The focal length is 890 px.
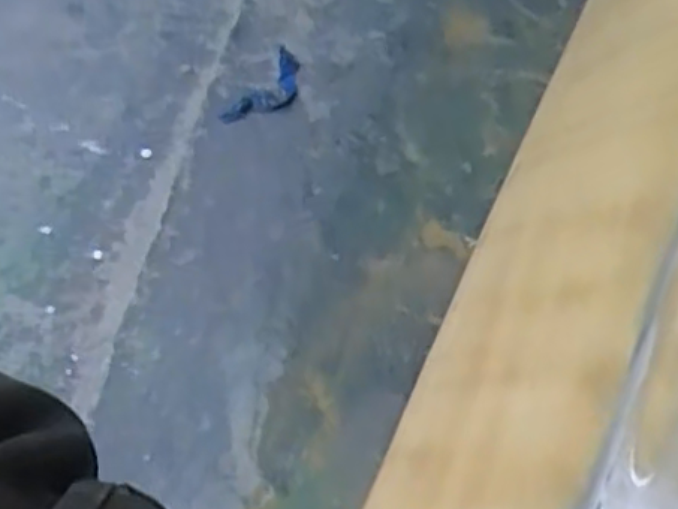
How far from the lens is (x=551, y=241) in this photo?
0.486 metres

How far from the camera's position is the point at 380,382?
1.272 meters

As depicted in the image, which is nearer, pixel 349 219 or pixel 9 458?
pixel 9 458

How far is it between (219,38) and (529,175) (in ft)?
3.829

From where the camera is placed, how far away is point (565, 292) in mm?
449

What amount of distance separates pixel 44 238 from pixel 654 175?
1118mm

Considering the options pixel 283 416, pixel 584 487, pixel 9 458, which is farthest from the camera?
pixel 283 416

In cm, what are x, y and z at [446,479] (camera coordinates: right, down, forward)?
(5.4, 11.2, 45.2)

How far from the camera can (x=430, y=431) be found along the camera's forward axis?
1.611 feet

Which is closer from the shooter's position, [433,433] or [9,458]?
[9,458]

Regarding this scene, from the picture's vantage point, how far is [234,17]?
163.6cm

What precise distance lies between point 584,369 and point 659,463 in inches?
2.51

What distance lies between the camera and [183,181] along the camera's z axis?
1.393 m

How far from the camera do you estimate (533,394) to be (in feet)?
1.396

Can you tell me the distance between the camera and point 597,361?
39.5 centimetres

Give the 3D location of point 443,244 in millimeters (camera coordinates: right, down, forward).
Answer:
(158, -15, 1364)

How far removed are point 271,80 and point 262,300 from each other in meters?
0.436

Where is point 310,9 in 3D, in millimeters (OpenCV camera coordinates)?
(-53, -452, 1649)

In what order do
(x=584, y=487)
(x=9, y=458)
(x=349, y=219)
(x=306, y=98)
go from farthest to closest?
(x=306, y=98) > (x=349, y=219) > (x=584, y=487) > (x=9, y=458)

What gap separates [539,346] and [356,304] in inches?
37.59

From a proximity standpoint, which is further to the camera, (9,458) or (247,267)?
(247,267)

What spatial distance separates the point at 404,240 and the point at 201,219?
1.037 ft

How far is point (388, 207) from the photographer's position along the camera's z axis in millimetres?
1402
